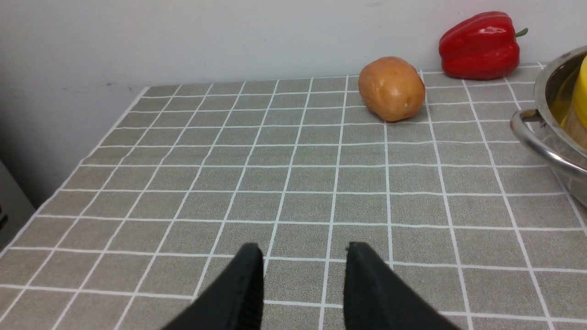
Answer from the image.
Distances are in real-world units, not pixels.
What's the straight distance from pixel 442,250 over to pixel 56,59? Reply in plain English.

Around 517 millimetres.

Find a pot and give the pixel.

545,146

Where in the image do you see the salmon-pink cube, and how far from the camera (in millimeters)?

I can't answer that: there isn't a salmon-pink cube in the photo.

